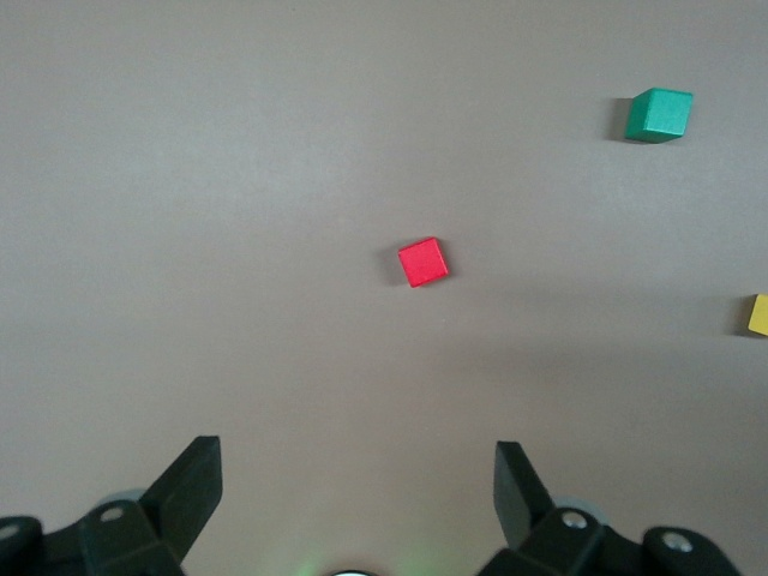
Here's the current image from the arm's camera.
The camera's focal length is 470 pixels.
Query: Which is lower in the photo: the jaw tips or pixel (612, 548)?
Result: Pixel (612, 548).
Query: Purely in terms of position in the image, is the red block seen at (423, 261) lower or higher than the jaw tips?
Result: Higher.
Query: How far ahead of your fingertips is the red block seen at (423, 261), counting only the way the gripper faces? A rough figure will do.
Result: 17 in.
